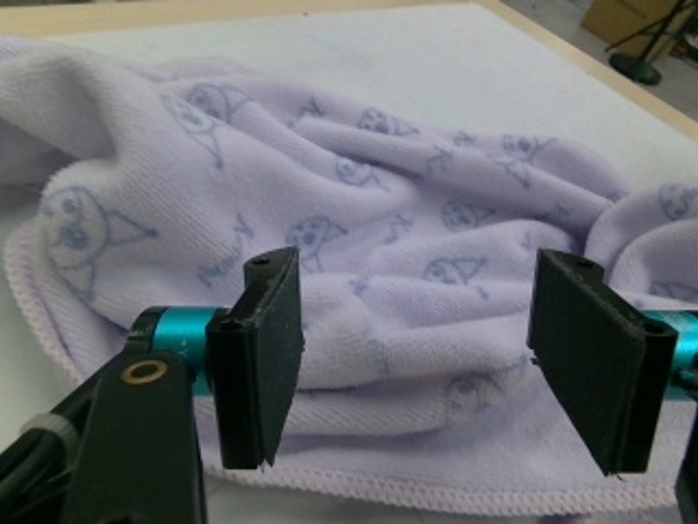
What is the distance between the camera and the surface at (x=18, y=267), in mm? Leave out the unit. 138
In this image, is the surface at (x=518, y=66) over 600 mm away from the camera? no
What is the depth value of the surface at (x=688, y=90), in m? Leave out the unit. 2.292
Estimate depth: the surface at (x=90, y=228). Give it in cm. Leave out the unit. 12.8
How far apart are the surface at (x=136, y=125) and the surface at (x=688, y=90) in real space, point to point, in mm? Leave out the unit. 2915
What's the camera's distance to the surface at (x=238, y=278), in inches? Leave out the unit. 5.5
